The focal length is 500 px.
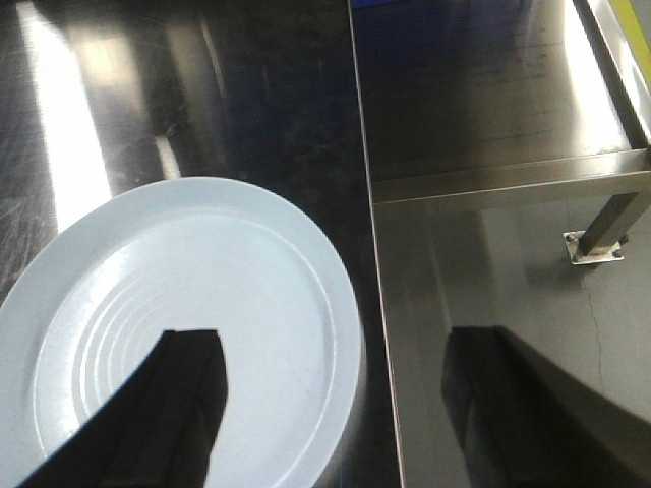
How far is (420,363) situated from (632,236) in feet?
1.712

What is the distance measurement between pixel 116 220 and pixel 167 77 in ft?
0.402

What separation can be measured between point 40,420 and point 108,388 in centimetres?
3.2

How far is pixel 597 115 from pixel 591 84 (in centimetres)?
6.2

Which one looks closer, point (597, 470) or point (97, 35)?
point (597, 470)

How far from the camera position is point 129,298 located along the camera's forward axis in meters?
0.265

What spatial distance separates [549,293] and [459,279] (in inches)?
7.07

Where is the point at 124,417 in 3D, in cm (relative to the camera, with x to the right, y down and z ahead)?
(-3.4, 3.2, 8.5)

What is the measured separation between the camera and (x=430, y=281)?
3.626 ft

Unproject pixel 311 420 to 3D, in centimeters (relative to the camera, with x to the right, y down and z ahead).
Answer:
(-0.7, 8.7, 22.8)

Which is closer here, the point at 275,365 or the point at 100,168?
the point at 275,365

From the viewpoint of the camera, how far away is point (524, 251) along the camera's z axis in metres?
1.100

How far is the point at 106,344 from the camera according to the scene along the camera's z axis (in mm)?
256

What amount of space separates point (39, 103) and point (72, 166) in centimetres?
6.8

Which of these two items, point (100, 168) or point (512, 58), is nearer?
point (100, 168)

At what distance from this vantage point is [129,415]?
0.086m

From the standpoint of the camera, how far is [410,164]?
77.0 centimetres

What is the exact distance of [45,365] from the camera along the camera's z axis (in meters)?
0.251

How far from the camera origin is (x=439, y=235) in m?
1.154

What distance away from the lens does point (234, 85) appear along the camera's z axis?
333mm

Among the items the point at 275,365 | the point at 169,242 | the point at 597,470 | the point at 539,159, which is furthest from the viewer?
the point at 539,159

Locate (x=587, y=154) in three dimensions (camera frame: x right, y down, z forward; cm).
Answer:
(37.3, -10.5, 73.3)

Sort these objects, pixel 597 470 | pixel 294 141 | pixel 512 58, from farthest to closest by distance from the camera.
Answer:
1. pixel 512 58
2. pixel 294 141
3. pixel 597 470
